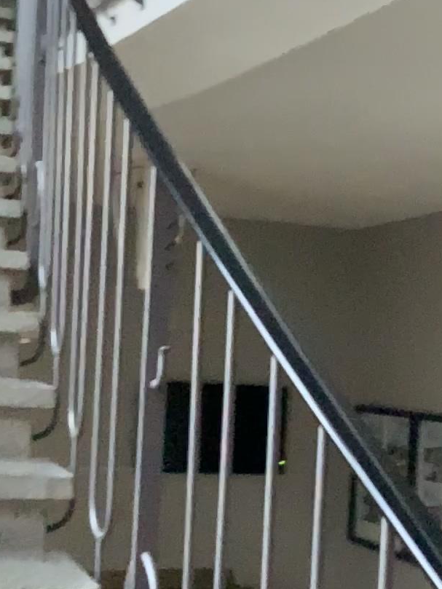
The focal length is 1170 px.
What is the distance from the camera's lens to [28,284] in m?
3.37

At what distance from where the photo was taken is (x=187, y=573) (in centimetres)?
168

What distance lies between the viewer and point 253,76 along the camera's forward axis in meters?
4.61

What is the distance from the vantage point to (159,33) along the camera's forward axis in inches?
179

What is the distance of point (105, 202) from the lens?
2280mm

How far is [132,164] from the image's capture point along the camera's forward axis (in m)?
2.26

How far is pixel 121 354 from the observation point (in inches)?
86.0
